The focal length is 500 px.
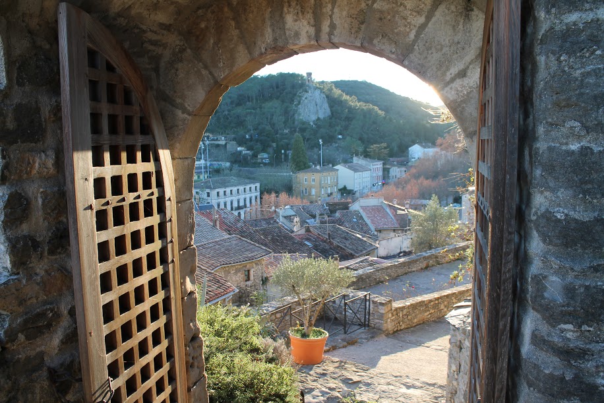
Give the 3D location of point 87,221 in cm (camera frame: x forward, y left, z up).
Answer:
(182, 78, -7)

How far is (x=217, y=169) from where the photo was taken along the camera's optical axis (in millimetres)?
47688

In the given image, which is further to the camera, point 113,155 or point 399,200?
point 399,200

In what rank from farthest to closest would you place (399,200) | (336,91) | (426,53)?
(336,91)
(399,200)
(426,53)

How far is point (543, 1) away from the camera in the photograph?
1213 millimetres

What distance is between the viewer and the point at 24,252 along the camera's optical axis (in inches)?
72.7

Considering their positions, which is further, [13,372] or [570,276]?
[13,372]

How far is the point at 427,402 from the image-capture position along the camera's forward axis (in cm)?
542

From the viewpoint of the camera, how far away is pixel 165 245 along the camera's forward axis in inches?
95.9

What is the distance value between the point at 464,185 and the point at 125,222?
3179 centimetres

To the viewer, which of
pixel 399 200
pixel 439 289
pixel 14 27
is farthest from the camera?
pixel 399 200

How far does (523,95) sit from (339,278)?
228 inches

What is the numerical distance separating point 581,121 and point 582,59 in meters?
0.15

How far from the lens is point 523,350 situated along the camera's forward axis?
1.33m

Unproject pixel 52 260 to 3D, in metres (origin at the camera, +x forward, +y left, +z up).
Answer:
(1.94, 0.97, -0.23)

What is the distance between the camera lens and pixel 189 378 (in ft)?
9.10

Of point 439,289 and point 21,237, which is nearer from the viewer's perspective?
point 21,237

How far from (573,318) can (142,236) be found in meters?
1.71

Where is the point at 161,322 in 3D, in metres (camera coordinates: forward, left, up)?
(2.40, 0.67, -0.58)

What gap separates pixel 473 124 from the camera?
6.56 ft

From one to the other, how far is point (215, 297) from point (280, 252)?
895 centimetres

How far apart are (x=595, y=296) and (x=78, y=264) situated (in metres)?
1.61

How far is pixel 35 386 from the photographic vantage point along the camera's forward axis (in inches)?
73.9
